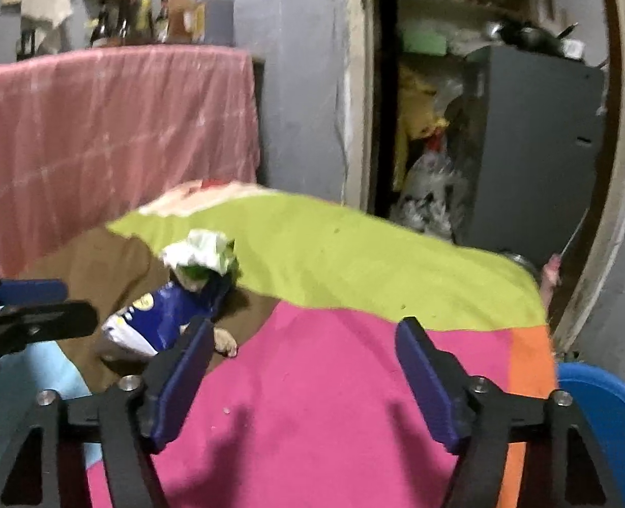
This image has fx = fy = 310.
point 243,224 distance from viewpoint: 33.1 cm
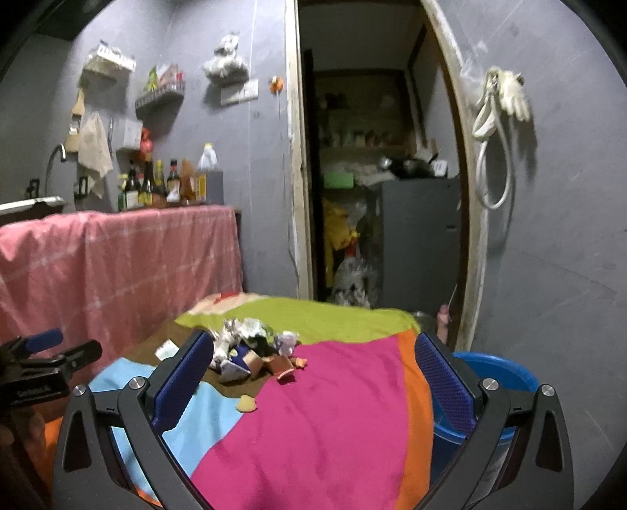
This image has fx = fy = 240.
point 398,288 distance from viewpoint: 123.8 cm
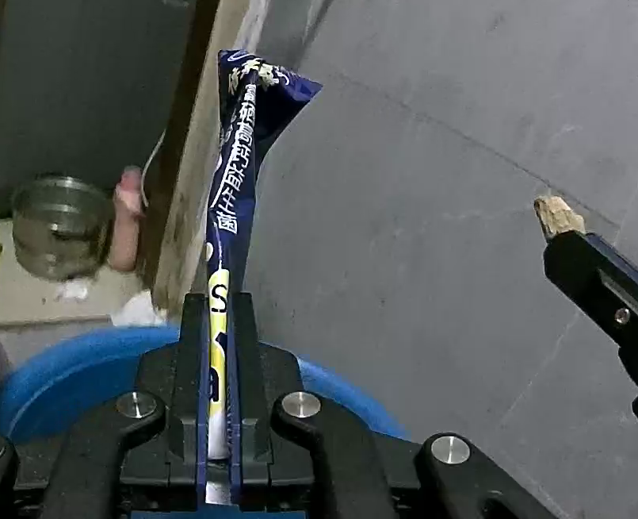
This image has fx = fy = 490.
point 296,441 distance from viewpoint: 7.7 cm
